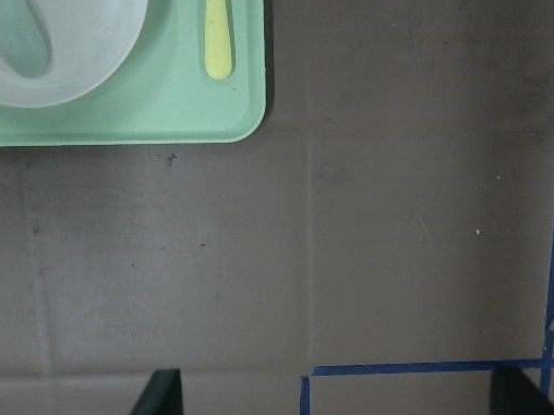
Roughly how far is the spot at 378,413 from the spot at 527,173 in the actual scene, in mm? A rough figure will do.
273
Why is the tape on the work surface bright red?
The tape on the surface is actually blue, not red.
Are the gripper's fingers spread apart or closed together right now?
Open, fingers apart
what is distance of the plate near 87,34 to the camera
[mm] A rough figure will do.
424
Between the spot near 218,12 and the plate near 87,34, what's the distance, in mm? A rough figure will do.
111
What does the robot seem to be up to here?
It may be setting out or clearing tableware on a tray, though nothing is being held at the moment.
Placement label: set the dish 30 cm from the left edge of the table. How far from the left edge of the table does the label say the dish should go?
The label says the dish should go 30 cm from the left edge of the table.
